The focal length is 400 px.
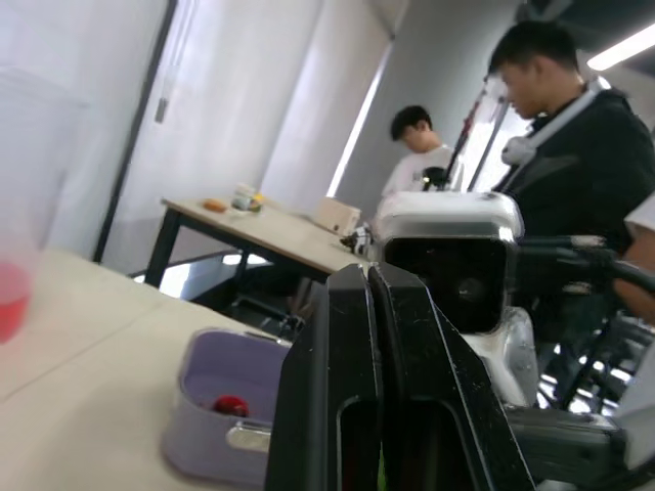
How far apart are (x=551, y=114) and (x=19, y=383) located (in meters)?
1.107

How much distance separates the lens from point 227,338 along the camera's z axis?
17.42 inches

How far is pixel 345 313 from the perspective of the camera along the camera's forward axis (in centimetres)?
6.9

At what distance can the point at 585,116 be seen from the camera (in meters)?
0.893

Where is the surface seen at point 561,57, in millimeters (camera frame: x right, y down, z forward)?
(546, -447, 938)

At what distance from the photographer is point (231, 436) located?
1.019ft

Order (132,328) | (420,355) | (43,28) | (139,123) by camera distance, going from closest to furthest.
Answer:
(420,355) < (132,328) < (43,28) < (139,123)

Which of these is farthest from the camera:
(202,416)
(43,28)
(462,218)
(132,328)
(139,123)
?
(139,123)

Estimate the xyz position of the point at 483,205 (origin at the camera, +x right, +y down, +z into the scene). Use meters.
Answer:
(0.054, -0.015, 0.140)

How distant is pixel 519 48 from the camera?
95.3 cm

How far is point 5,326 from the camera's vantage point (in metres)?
0.396

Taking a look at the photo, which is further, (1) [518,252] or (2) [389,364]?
(1) [518,252]

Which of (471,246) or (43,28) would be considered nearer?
(471,246)

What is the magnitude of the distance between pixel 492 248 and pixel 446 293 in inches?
0.91

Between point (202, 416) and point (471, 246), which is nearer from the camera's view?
point (471, 246)

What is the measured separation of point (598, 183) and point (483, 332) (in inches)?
35.67

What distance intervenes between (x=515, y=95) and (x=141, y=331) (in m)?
0.976

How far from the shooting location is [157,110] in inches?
50.67

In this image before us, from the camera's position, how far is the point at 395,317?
0.223ft

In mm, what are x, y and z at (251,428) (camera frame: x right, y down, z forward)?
(-61, 141, 311)

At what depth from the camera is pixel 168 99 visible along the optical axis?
132.9cm

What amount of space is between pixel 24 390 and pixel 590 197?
1.014 metres
